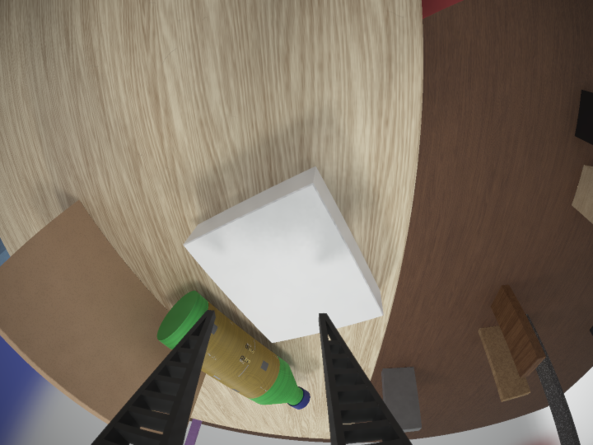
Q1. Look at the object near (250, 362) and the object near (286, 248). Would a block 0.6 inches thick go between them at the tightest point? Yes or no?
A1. Yes.

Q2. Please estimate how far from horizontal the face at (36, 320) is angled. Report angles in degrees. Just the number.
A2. 90

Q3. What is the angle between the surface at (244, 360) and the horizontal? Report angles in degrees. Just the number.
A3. 65

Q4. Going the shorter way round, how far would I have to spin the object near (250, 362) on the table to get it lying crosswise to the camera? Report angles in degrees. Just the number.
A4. 52

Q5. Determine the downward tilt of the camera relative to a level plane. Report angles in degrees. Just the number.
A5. 58

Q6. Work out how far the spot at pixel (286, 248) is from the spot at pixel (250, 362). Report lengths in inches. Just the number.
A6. 5.7

